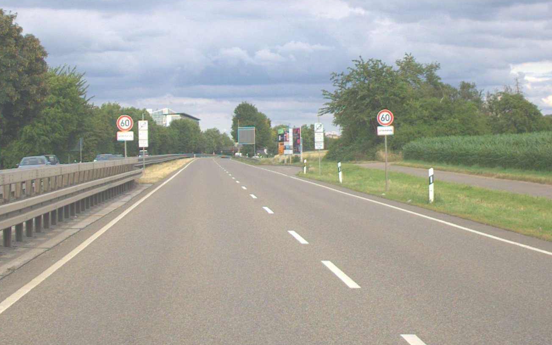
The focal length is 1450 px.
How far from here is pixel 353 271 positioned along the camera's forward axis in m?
18.0

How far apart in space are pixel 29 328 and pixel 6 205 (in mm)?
7925

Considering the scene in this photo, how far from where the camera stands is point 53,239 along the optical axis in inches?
913

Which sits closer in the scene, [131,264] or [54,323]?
[54,323]

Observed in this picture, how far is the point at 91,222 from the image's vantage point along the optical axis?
28905 mm

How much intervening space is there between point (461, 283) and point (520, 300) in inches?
74.7

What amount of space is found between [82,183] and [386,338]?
18900 mm

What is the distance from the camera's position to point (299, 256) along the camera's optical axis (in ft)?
67.0

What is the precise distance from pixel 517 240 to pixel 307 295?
32.9 ft

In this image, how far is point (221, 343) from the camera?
37.0 feet

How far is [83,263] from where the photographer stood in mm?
18838

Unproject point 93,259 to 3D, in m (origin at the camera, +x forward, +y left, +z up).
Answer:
(19.58, 2.46, -1.16)

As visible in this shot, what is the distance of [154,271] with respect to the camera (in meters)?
17.6

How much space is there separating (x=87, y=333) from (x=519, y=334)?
11.7ft

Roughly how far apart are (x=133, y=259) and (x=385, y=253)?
12.7 feet

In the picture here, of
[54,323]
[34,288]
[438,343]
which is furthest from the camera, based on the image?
[34,288]

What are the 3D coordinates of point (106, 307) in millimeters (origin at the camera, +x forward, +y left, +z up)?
(13651, 1596, -1262)

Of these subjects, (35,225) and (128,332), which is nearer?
(128,332)

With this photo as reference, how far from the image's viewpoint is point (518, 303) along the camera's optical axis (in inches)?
570

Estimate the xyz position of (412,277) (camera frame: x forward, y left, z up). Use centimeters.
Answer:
(1725, -162, -123)

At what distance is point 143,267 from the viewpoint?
18264mm

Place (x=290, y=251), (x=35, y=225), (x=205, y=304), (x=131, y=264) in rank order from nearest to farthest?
(x=205, y=304), (x=131, y=264), (x=290, y=251), (x=35, y=225)

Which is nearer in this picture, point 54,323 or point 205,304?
point 54,323
